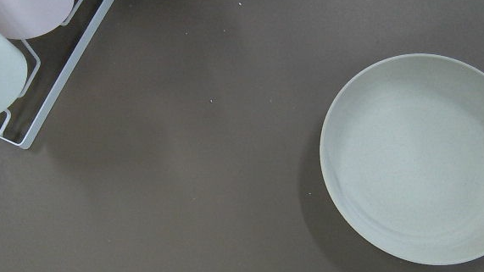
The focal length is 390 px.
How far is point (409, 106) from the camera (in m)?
0.395
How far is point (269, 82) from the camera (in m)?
0.402
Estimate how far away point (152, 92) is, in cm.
40.0
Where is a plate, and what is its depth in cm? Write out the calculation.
Pixel: (407, 141)
Endpoints: (407, 54), (407, 259)
Size in the image = 259 − 54 = 205 px
Physical size ≈ 19.6 cm
Depth = focal length × physical size / size in the image = 390 × 19.6 / 205 = 37.3 cm
